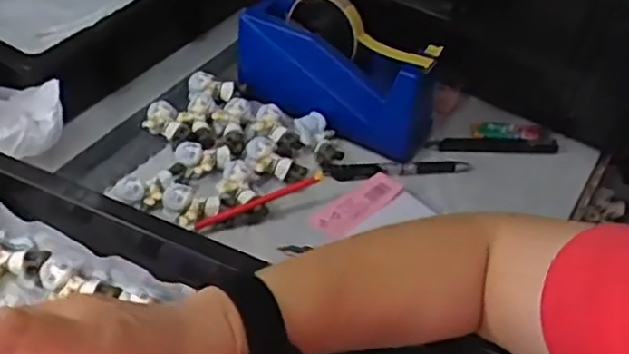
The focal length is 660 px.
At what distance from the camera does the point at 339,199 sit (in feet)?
1.899

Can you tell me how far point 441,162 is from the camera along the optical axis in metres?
0.612

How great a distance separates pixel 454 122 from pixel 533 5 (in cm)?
12.9

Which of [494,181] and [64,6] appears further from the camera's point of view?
[64,6]

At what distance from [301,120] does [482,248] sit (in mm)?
273

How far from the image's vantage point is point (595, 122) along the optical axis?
2.104 ft

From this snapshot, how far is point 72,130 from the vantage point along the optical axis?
63.8 cm

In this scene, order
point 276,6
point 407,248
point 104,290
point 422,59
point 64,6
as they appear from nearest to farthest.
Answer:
1. point 407,248
2. point 104,290
3. point 422,59
4. point 276,6
5. point 64,6

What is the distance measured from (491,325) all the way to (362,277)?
9.3cm

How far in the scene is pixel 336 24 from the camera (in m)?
0.577

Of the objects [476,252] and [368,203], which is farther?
[368,203]

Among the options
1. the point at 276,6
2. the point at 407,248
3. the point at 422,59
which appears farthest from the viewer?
the point at 276,6

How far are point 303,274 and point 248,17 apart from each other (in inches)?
12.64

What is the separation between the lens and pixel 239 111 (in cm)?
63.2

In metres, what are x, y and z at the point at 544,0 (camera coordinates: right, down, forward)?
(0.189, -0.145, 0.545)

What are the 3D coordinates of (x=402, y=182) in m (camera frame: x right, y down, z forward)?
(0.079, 0.005, 0.593)

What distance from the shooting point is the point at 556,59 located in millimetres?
593

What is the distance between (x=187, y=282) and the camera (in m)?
0.467

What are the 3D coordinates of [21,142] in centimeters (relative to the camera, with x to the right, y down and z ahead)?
(-25.1, -3.0, 56.5)

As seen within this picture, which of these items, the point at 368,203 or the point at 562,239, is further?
the point at 368,203

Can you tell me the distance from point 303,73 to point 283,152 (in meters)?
0.074

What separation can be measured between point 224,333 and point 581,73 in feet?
1.432

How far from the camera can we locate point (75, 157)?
609 millimetres
